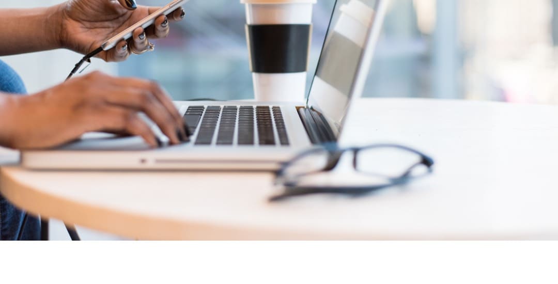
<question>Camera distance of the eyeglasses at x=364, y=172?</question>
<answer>The camera is 0.739 meters from the eyeglasses at x=364, y=172.</answer>
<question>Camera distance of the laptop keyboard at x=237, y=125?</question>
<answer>The camera is 0.855 meters from the laptop keyboard at x=237, y=125.</answer>
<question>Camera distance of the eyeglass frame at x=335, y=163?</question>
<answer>The camera is 0.703 meters from the eyeglass frame at x=335, y=163.</answer>
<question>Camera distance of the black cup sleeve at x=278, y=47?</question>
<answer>The camera is 1.216 meters from the black cup sleeve at x=278, y=47.</answer>
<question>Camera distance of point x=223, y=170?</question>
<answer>The camera is 0.729 meters from point x=223, y=170.</answer>
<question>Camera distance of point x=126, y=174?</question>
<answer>The camera is 0.721 meters from point x=126, y=174.</answer>
